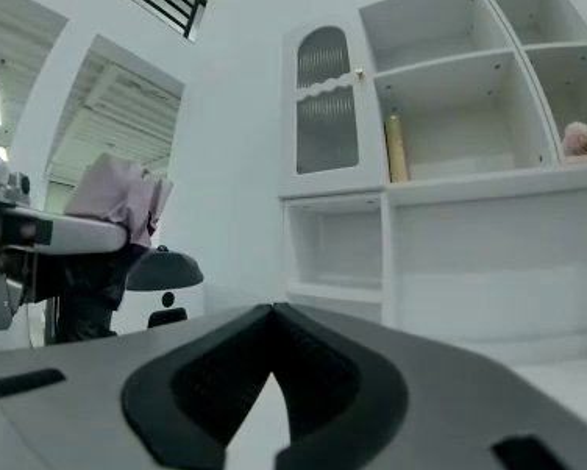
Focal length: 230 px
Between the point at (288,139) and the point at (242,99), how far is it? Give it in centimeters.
67.5
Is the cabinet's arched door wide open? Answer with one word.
No
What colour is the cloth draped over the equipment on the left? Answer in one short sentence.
The cloth is a pale pinkish purple.
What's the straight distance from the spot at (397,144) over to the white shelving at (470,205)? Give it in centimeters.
29.2
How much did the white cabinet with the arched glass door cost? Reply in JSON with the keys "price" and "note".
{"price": null, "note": "The photo doesn't show what the cabinet cost, so I can't tell."}
